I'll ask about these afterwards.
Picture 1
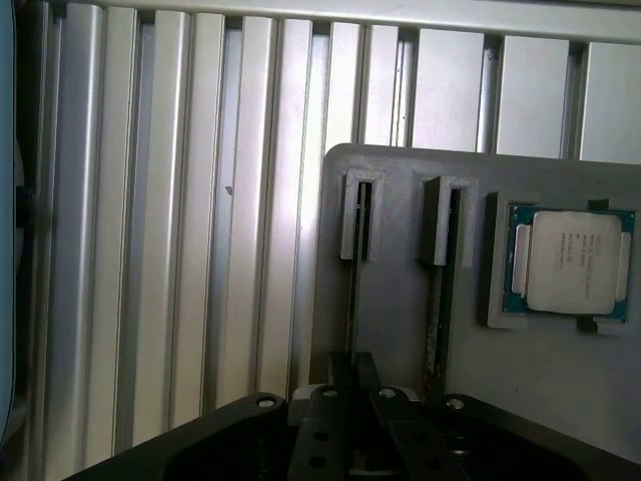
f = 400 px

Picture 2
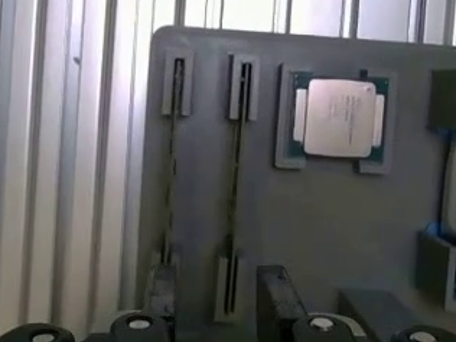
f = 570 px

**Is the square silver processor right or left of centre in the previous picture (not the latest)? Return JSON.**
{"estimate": "right"}

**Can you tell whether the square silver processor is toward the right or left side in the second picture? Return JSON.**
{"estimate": "right"}

